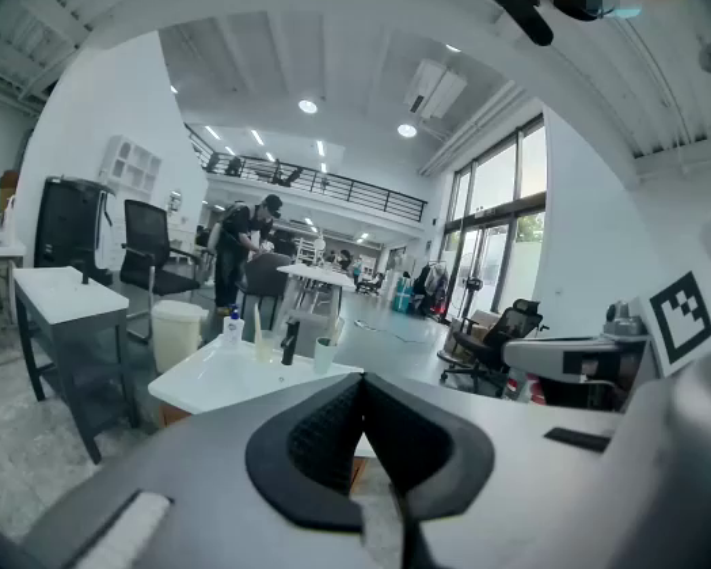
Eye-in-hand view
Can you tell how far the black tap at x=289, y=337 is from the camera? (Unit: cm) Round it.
70 cm
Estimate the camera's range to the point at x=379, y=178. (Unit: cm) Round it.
596 cm
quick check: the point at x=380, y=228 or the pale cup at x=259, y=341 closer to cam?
The pale cup at x=259, y=341
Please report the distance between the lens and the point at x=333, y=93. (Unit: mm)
4333 mm
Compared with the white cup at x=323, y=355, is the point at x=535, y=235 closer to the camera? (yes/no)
No
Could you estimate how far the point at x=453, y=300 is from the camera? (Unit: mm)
4431 mm
